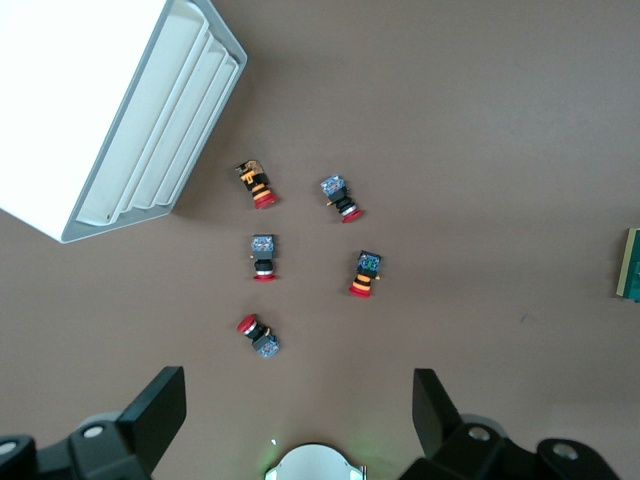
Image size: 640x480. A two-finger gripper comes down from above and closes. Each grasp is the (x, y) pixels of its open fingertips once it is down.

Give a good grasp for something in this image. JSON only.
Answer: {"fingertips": [[326, 206], [353, 190]]}

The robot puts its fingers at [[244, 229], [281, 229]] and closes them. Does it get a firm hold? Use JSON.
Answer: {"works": false, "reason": "slips"}

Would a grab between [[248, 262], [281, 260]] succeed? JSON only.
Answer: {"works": true}

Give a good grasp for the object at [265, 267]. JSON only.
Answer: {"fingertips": [[250, 256], [279, 257]]}

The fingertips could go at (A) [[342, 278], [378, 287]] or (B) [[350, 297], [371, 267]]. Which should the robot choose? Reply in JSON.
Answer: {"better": "A", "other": "finger_hits_object"}

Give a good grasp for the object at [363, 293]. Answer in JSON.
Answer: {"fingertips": [[350, 268], [381, 276]]}

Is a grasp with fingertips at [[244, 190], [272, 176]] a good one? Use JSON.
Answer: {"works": true}

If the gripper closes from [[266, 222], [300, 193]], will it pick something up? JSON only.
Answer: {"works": false, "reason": "misses"}

